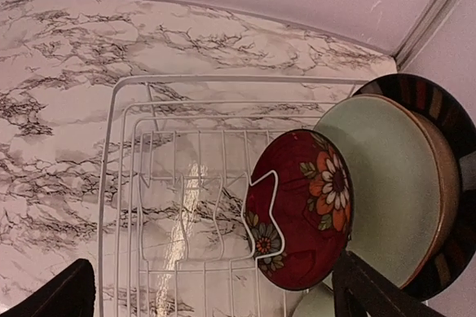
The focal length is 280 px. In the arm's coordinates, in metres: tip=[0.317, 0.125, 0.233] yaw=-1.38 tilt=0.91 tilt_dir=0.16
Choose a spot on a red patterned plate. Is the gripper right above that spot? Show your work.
Red patterned plate: at (315, 197)
Where the gripper would land: (201, 268)
Offset right in the picture ≈ 0.102 m
Offset up in the picture ≈ 0.061 m
Picture right, in the arm's axes = (cos(yaw), sin(yaw)) = (cos(-1.38), sin(-1.38)) = (0.190, -0.982)
Picture up, in the arm's axes = (-sin(yaw), cos(yaw)) = (0.982, 0.190)
Move = offset right × picture right + offset up × picture up = 0.102 × (0.190, -0.982) + 0.061 × (0.982, 0.190) = (0.079, -0.089) m
Target = tip + move = (0.317, 0.125) + (0.079, -0.089) = (0.396, 0.036) m
Distance to move = √(0.079² + (-0.089)²) = 0.119 m
Lined up (within 0.02 m)? 0.119 ≥ 0.02, so no
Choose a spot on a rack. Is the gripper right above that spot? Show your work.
Rack: at (178, 270)
Where the gripper would land: (201, 268)
Offset right in the picture ≈ -0.026 m
Offset up in the picture ≈ -0.003 m
Picture right, in the arm's axes = (cos(yaw), sin(yaw)) = (cos(-1.38), sin(-1.38)) = (0.190, -0.982)
Picture up, in the arm's axes = (-sin(yaw), cos(yaw)) = (0.982, 0.190)
Move = offset right × picture right + offset up × picture up = -0.026 × (0.190, -0.982) + (-0.003) × (0.982, 0.190) = (-0.008, 0.025) m
Target = tip + move = (0.317, 0.125) + (-0.008, 0.025) = (0.309, 0.150) m
Distance to move = √((-0.008)² + 0.025²) = 0.026 m
Lined up (within 0.02 m)? 0.026 ≥ 0.02, so no
